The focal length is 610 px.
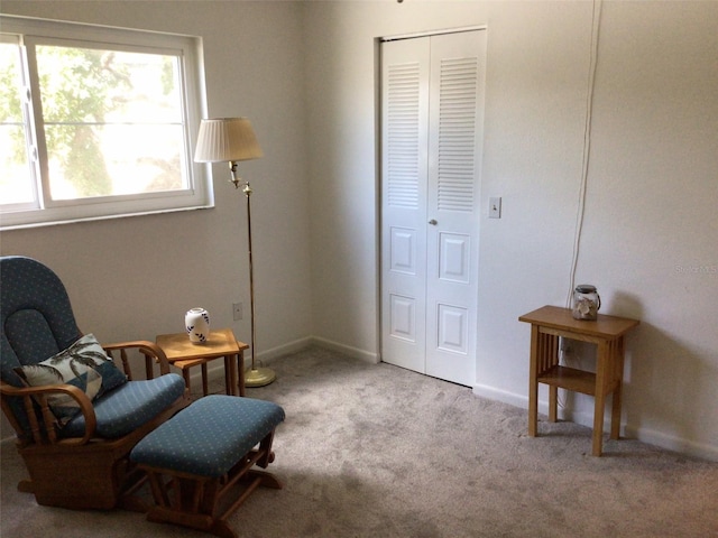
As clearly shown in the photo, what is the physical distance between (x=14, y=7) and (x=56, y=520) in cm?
225

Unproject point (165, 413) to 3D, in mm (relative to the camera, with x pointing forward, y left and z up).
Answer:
(2684, 847, -631)

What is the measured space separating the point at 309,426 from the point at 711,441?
75.6 inches

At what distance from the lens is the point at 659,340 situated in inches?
113

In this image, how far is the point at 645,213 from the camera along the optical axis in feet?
9.27

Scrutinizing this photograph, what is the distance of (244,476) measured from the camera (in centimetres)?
265

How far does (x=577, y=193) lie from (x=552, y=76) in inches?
22.9

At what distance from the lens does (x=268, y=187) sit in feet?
13.1

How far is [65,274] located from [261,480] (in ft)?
4.76

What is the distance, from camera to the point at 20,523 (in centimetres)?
242

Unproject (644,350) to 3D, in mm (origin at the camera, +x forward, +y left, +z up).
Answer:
(2926, -1362, -388)

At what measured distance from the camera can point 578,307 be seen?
2918 millimetres

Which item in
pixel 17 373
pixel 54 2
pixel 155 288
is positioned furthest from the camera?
pixel 155 288

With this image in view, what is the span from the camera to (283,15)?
391 centimetres

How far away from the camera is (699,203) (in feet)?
8.79

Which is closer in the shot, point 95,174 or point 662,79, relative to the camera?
point 662,79

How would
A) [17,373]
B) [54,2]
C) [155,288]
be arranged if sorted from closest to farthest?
[17,373] → [54,2] → [155,288]

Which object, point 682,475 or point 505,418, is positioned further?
point 505,418

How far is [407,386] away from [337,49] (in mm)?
2150

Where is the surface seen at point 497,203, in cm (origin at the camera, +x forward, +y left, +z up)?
(329, -74, 35)

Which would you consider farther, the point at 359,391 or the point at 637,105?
the point at 359,391

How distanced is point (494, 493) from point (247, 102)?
2.63 metres

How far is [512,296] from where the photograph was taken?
3.32 meters
